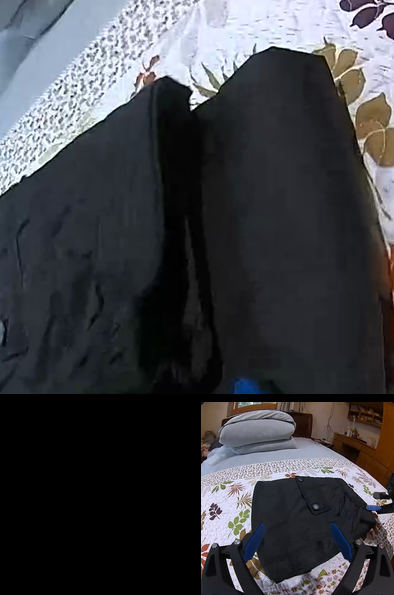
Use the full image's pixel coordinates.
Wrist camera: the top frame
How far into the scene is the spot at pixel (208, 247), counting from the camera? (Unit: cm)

18.2 cm.

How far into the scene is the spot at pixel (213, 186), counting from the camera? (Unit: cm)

19.3 cm.

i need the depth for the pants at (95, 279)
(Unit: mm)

178 mm.

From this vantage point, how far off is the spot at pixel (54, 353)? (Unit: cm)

18.0 cm.

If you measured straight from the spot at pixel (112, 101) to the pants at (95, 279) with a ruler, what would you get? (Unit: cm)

34.8 cm.

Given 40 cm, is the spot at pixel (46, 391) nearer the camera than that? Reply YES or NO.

YES.

